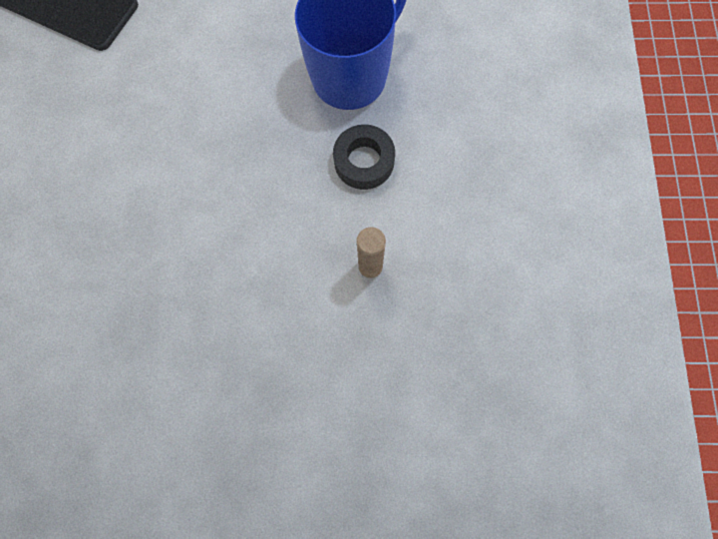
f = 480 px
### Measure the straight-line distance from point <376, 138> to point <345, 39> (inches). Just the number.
4.8

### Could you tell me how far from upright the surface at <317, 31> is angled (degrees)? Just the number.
4

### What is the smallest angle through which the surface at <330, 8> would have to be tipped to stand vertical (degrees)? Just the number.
2

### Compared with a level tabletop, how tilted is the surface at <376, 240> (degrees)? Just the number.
0

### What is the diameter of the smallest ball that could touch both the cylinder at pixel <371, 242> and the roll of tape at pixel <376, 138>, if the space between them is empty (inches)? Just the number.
2.6

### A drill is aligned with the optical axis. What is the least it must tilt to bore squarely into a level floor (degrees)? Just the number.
14

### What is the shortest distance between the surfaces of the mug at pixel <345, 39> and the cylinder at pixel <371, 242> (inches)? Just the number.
5.8

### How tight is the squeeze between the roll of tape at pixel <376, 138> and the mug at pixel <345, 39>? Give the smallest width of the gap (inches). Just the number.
1.0

